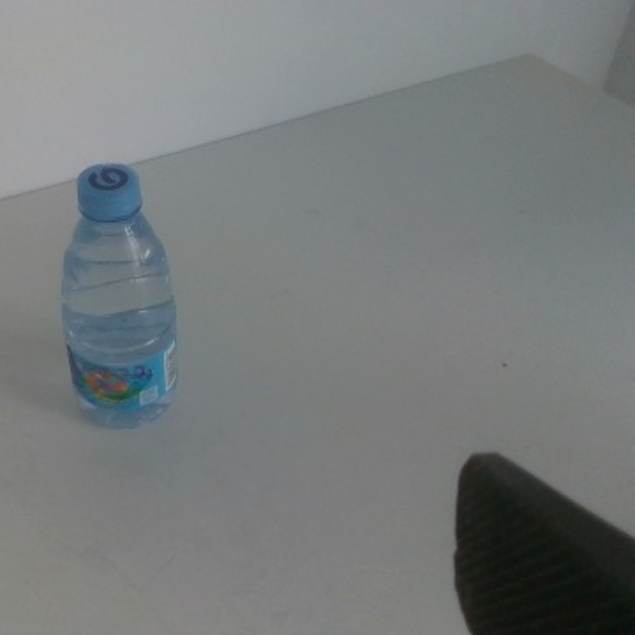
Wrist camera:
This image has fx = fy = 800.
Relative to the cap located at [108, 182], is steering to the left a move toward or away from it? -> toward
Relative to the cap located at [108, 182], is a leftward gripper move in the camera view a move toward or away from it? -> toward
